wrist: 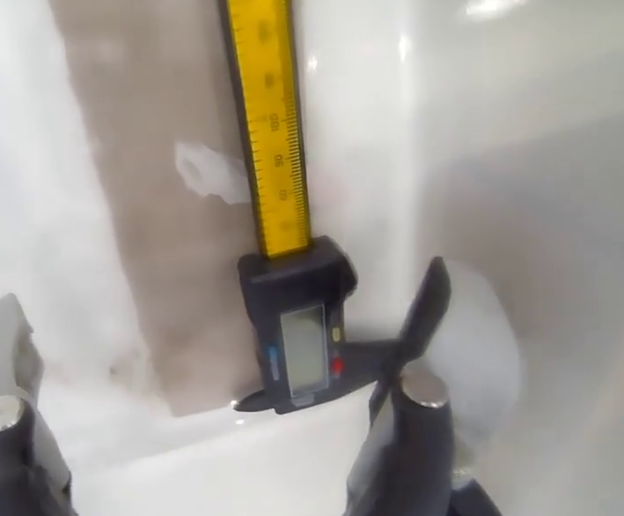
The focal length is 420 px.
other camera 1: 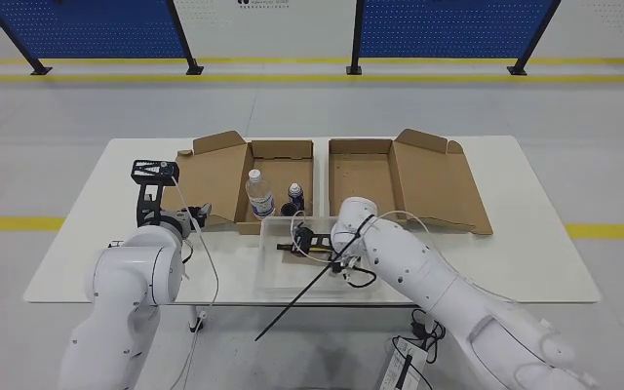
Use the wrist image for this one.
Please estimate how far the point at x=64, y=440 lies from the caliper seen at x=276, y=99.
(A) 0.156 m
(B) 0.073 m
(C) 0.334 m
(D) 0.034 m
A
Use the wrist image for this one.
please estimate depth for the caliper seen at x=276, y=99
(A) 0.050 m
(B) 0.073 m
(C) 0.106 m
C
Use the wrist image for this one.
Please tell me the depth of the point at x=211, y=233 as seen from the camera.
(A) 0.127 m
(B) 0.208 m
A
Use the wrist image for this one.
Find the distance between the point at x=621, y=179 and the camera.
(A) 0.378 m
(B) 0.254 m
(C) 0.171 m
C
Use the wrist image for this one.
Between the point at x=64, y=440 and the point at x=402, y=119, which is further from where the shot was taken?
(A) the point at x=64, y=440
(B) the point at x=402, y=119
A
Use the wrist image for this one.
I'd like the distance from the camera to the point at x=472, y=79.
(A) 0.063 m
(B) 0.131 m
B
